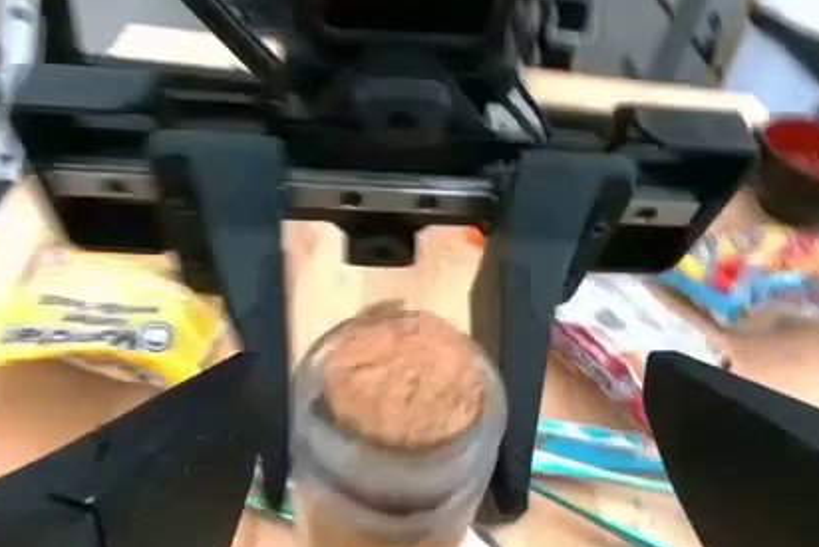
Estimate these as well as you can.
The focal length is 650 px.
(1) how much further does the gripper need to advance to be level with the cork stopper
No need to be exact.
Solution: 10mm
(2) what's the side-to-side gap from the fingers to the yellow noodle packet
(a) right by 173mm (b) left by 173mm
Solution: (b)
(3) how far forward along the gripper's pointing direction is the yellow noodle packet relative to the finger tips
(a) 231mm (b) 494mm (c) 109mm (d) 1054mm
Solution: (a)
